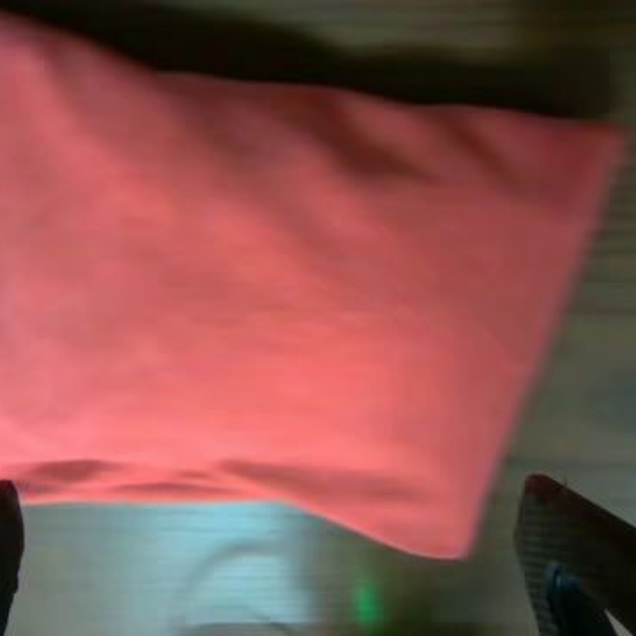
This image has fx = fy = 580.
The red cloth at (x=212, y=288): still ahead of the fingertips after they advance 12 cm in the direction they face?
no
How far should the hand move laterally to line up with the red cloth at (x=212, y=288)?
left: 1.4 cm
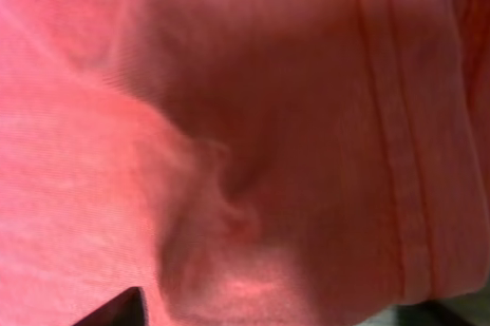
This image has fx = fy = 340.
How far should the hand move laterally to line up with the red cloth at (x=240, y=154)?
left: 0.7 cm
